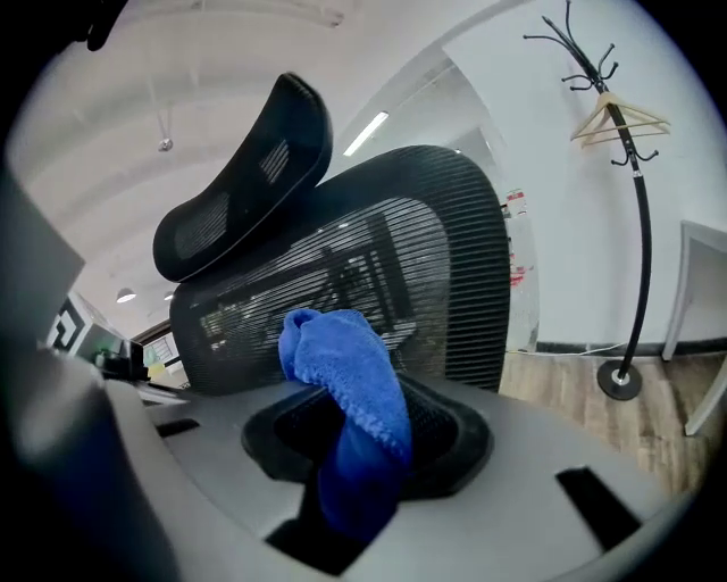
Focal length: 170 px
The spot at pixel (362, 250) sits 14.5 centimetres from the camera.
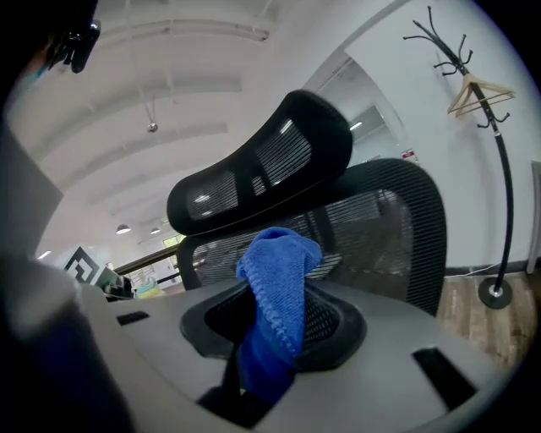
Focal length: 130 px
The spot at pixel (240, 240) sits 22.4 centimetres from the camera.
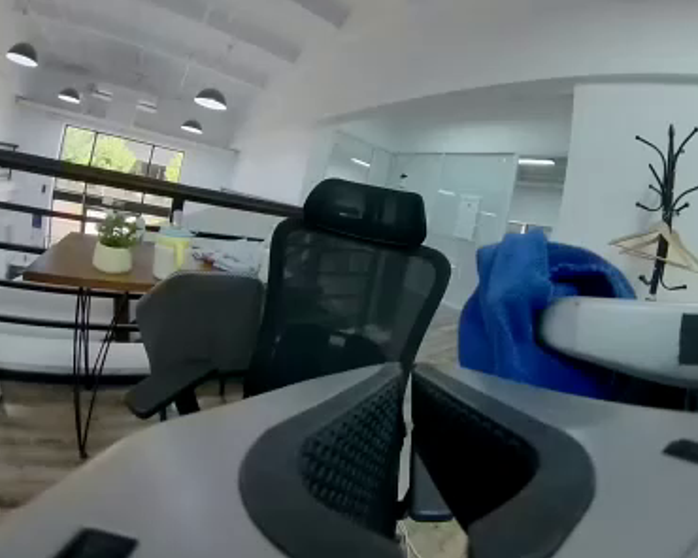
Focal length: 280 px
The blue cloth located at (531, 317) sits 11.0 centimetres from the camera.
